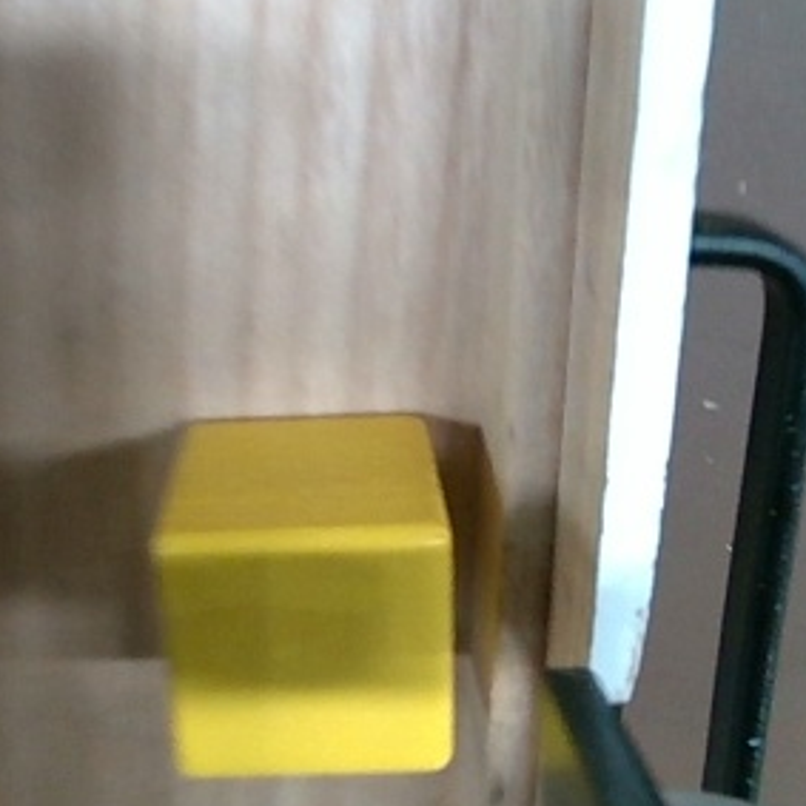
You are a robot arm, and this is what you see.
Prompt: How wide should I open the fingers to get around the yellow block? A rough figure will do.
Response: 4 cm.

